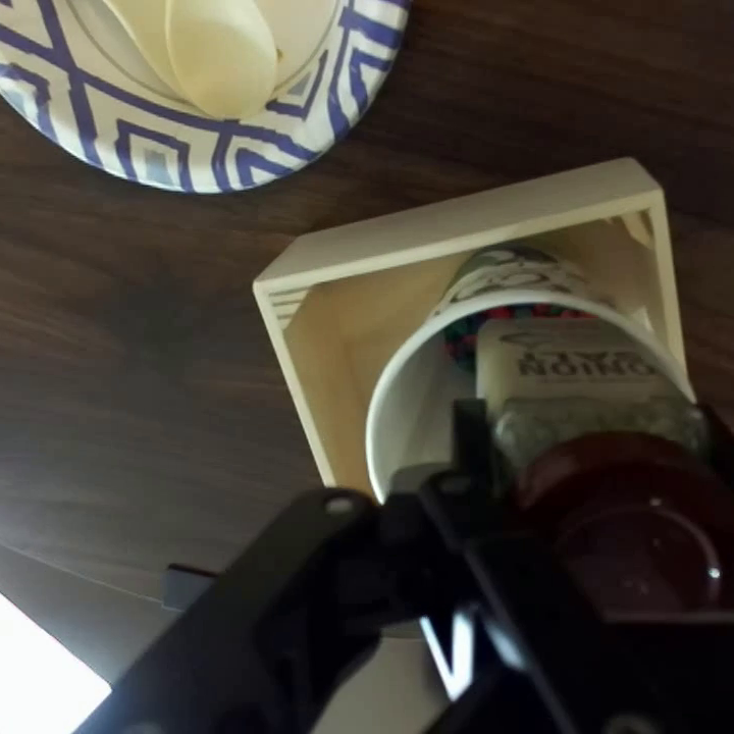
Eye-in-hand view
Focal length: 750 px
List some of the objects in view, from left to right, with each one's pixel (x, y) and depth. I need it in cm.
- cream plastic spoon: [223, 54], 25.3 cm
- wooden box: [335, 305], 30.1 cm
- white paper cup: [409, 418], 21.3 cm

